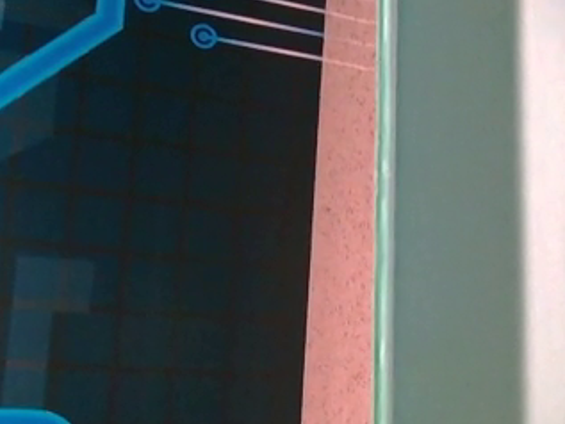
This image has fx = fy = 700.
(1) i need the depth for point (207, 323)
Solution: 46.9 centimetres
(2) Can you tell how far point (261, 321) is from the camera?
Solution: 47.7 centimetres
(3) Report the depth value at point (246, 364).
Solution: 46.9 centimetres
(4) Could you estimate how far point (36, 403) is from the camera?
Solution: 43.7 centimetres
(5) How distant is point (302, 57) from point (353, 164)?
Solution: 13.5 centimetres
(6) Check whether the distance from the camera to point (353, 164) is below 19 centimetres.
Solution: no
